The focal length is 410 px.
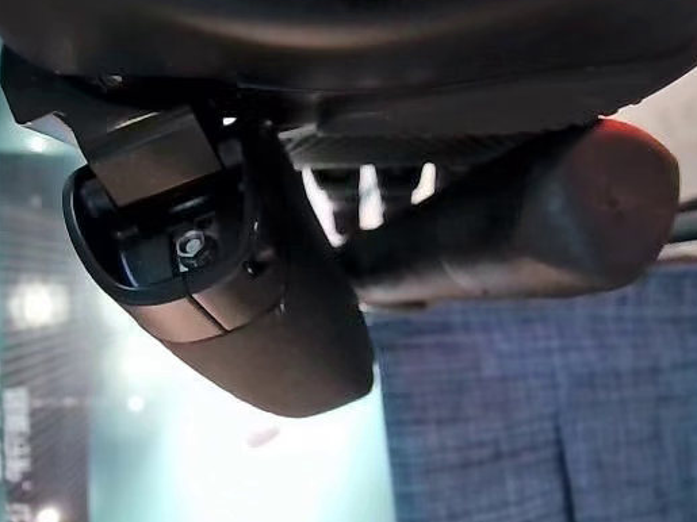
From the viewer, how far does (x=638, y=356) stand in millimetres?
301

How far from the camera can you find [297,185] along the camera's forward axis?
2.99 inches

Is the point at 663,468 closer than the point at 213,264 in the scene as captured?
No

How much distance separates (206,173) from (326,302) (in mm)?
32

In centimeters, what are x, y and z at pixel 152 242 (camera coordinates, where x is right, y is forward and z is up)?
(-3.1, 6.6, 0.3)

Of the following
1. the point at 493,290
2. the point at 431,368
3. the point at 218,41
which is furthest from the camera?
the point at 431,368

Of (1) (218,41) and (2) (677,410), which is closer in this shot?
(1) (218,41)

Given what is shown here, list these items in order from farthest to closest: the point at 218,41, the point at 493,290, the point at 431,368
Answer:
the point at 431,368, the point at 493,290, the point at 218,41

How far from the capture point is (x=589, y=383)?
11.06 inches

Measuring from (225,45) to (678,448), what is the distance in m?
0.388

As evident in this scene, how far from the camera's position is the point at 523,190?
0.220 feet

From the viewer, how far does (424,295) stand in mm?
97

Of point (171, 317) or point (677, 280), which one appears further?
point (677, 280)

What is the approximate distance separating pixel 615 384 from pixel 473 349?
12.0cm

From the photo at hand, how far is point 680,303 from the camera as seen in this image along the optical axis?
0.328 m

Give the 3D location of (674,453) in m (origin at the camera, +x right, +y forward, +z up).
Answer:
(0.237, 0.289, -0.140)

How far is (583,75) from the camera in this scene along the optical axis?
54mm

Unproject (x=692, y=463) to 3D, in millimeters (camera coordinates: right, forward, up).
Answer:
(253, 292, -149)

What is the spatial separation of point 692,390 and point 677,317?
57 millimetres

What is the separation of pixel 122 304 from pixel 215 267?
0.055ft

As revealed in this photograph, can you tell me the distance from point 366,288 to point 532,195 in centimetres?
6.0

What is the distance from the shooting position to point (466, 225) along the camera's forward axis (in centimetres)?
7.8

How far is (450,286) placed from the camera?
0.293 feet
